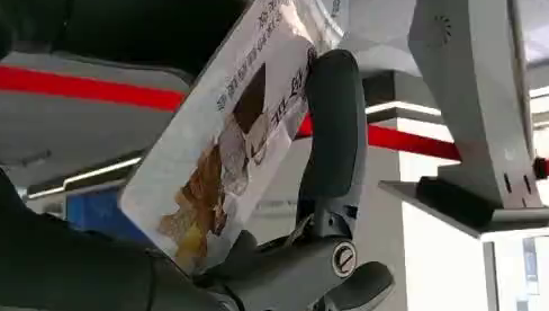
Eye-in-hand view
The distance of the surface at column 428, row 166 from the surface at column 270, row 213 is about 1.4 m.
Depth comparison of the surface at column 484, row 201 and the surface at column 270, row 213: the farther is the surface at column 270, row 213.
The range from the camera to the surface at column 491, row 63 is 1.2 m.
For the surface at column 460, row 215 versus the surface at column 480, row 289, the deeper object is the surface at column 480, row 289.
The distance separating the surface at column 460, row 215 and the surface at column 491, row 63 is roughly 0.4 m.
